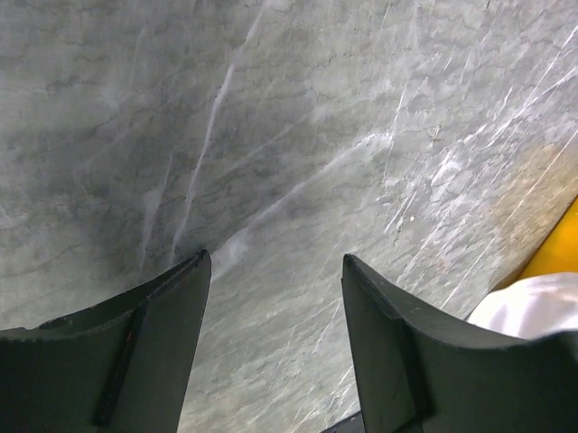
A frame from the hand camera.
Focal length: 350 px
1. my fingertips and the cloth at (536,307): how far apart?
14.3 in, roughly.
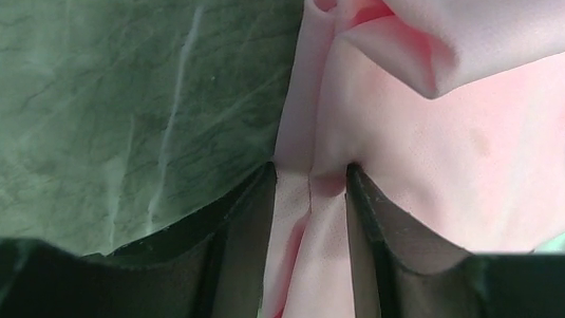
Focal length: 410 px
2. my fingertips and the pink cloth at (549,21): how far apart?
3.6 in, roughly.
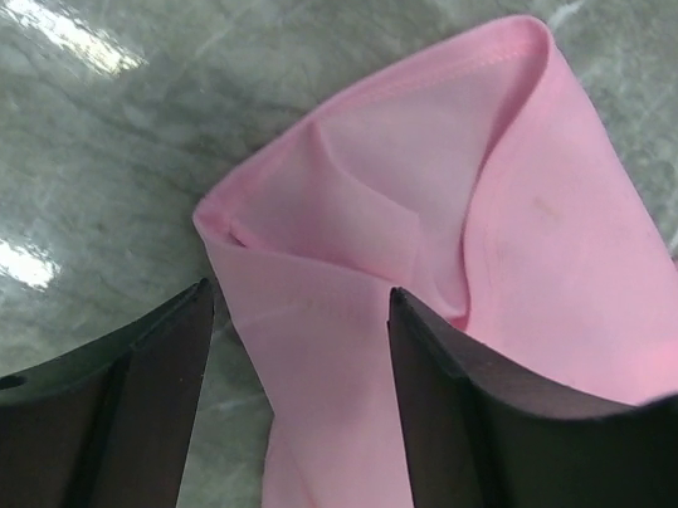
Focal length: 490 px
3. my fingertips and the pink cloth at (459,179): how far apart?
3.9 in, roughly.
